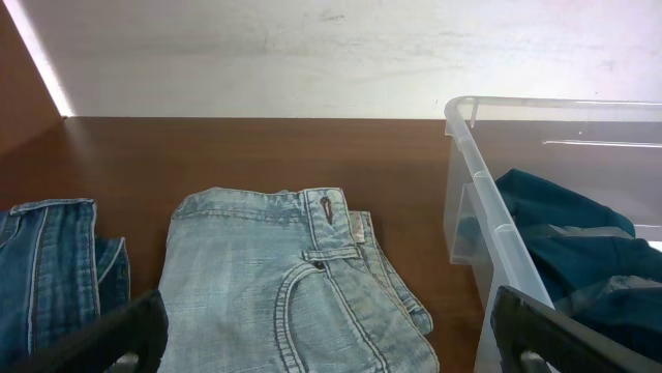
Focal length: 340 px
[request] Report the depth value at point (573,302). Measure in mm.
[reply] About 206 millimeters from the camera.
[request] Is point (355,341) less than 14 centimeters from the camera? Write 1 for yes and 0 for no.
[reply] 0
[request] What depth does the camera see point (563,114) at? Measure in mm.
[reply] Depth: 311 millimeters.
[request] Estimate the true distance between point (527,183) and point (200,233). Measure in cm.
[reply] Approximately 30.8 centimeters.
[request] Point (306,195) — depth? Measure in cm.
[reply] It's roughly 33.6 centimeters from the lens.
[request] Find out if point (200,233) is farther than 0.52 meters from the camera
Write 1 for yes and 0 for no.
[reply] 0
